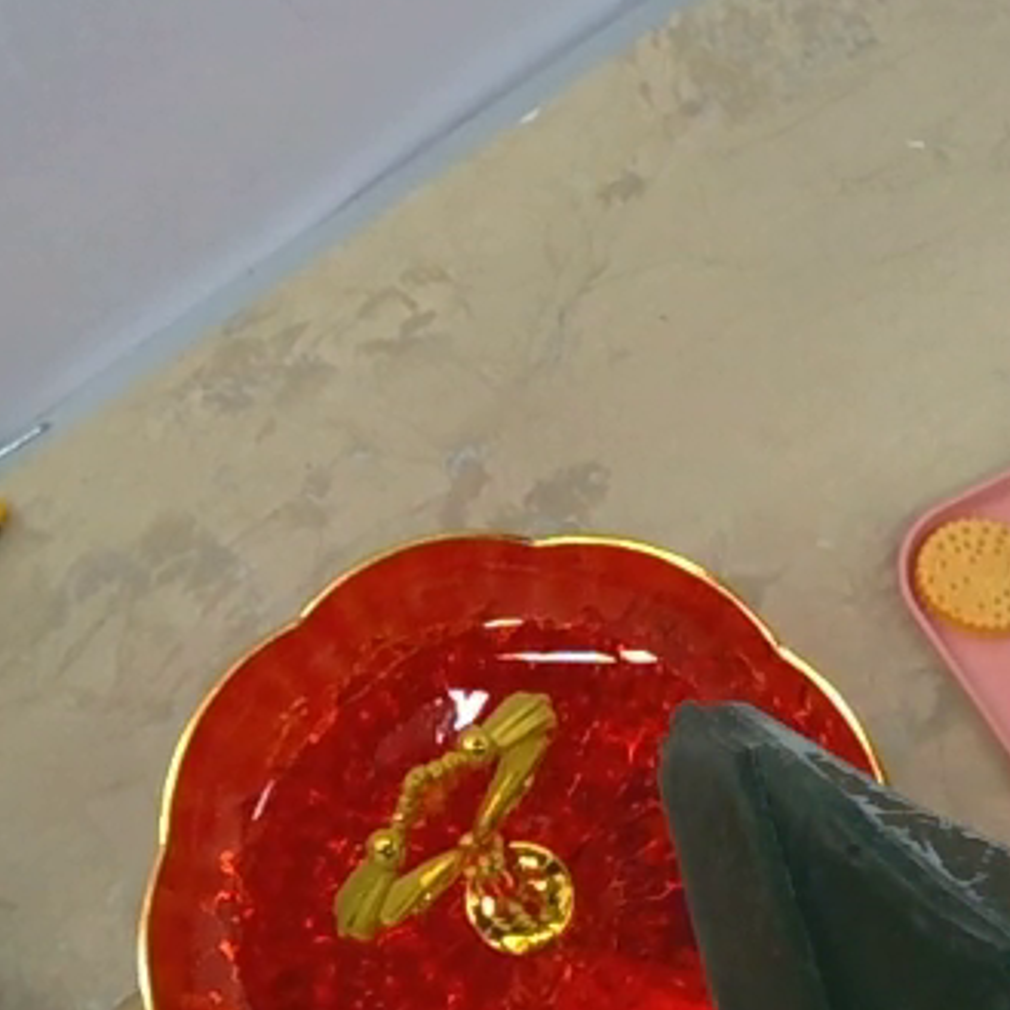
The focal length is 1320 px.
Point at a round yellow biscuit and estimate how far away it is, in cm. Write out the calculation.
Location: (977, 575)
Endpoints: (980, 520), (980, 633)
Size in the image = 633 - 520 = 113 px
Real size ≈ 4.6 cm
Distance = focal length × real size / size in the image = 1320 × 4.6 / 113 = 53.7 cm
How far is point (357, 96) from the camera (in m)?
0.655
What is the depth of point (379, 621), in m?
0.305
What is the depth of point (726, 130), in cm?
63.8
